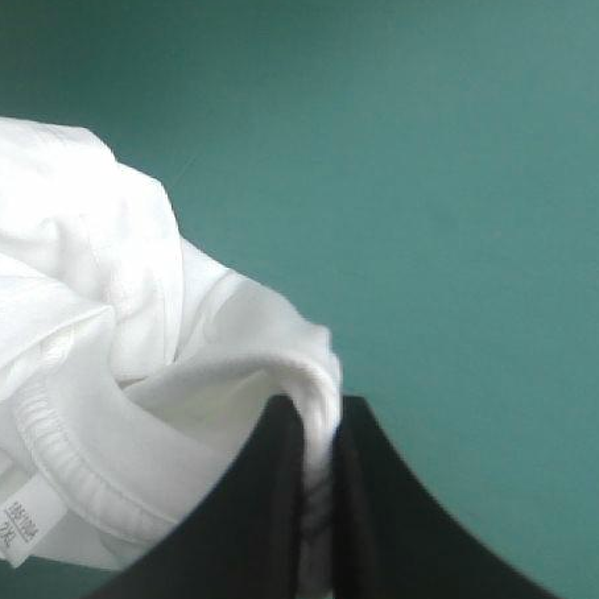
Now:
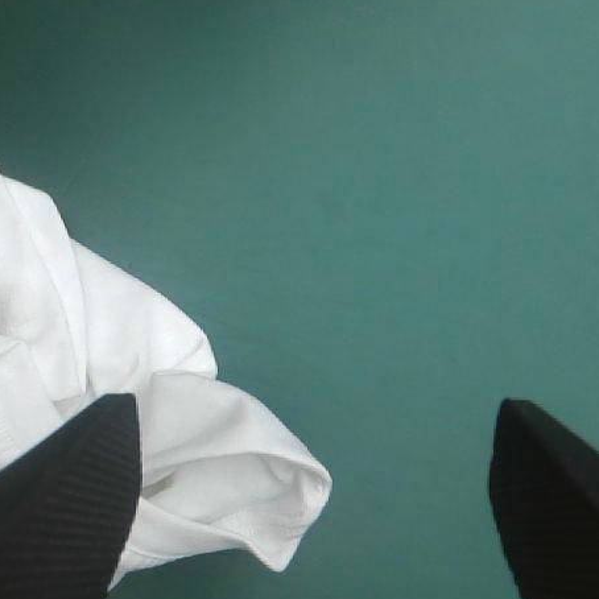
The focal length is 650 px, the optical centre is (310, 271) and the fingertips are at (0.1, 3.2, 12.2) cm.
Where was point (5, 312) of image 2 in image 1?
[106, 288]
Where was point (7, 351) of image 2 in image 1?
[94, 315]
